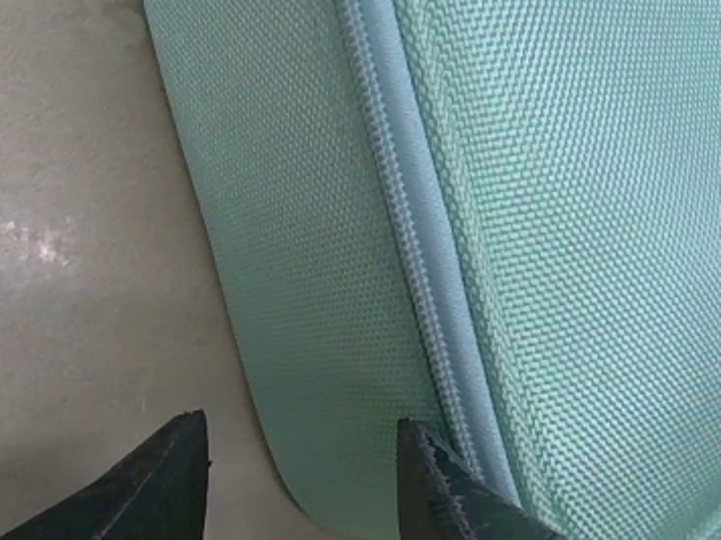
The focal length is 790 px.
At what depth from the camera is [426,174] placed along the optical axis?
131 mm

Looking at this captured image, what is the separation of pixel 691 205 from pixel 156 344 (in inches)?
4.96

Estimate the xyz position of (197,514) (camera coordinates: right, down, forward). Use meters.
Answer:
(-0.028, 0.041, 0.131)

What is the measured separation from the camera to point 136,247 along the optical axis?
193 millimetres

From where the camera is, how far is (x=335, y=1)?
0.435 ft

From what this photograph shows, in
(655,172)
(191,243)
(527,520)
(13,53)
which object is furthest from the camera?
(191,243)

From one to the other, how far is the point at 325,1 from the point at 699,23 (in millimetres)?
86

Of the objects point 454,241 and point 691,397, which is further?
point 691,397

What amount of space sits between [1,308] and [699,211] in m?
0.152

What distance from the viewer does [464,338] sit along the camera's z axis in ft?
0.439

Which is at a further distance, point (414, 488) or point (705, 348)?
point (705, 348)

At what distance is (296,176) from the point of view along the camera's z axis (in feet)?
0.505

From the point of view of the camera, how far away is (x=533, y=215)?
14.0cm

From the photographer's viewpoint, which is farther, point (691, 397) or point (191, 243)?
point (191, 243)

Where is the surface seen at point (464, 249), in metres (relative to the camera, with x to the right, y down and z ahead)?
(0.017, -0.003, 0.134)

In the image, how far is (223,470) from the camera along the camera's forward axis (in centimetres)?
20.0

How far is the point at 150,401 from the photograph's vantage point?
19.1cm

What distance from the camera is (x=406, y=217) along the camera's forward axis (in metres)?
0.132

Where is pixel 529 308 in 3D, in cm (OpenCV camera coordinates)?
(3.0, 0.7, 14.0)

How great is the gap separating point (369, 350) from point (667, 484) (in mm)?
66

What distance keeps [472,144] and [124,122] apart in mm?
99

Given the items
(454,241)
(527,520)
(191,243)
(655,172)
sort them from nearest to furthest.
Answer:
(527,520)
(454,241)
(655,172)
(191,243)

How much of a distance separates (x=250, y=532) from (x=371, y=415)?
0.221ft
